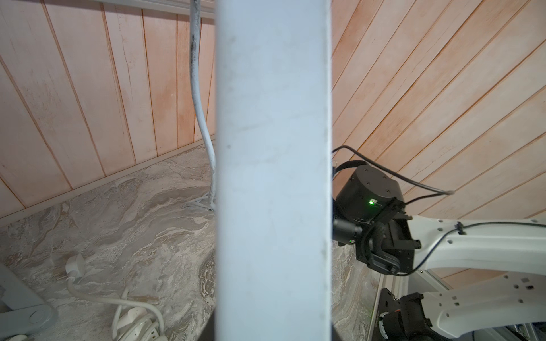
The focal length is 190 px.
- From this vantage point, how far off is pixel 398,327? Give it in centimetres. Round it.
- That's 44 cm.
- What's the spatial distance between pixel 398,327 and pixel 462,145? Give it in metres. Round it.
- approx 0.47 m
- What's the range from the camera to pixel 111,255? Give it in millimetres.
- Pixel 111,255 sits about 388 mm away.
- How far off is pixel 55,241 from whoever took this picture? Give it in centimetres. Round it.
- About 37 cm from the camera.
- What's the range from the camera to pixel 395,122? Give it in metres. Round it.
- Approximately 0.58 m.
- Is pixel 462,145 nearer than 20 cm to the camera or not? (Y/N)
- N
